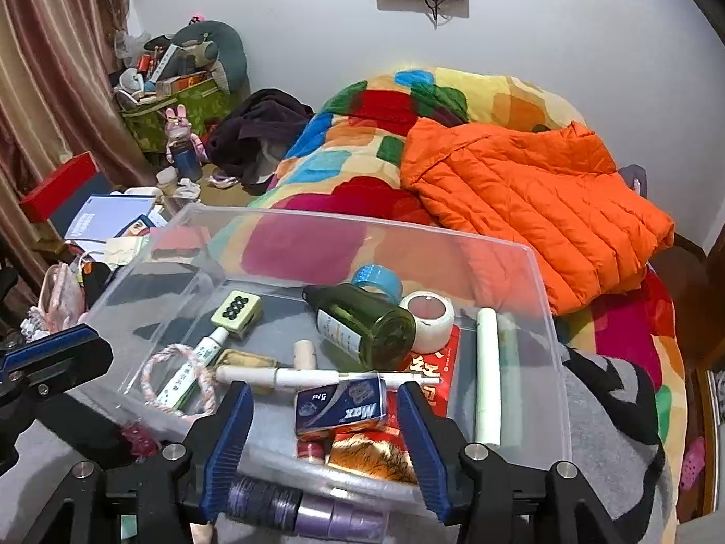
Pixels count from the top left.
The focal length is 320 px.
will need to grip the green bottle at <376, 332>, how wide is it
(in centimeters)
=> 3.7 cm wide.
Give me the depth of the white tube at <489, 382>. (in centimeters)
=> I'd say 17.8 cm.
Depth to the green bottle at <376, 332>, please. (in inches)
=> Approximately 6.6 in.
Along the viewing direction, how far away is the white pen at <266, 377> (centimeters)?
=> Somewhere near 18.0 cm.
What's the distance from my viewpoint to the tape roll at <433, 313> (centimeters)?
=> 20.0 cm from the camera.
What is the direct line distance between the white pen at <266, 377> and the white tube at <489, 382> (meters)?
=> roughly 0.137 m
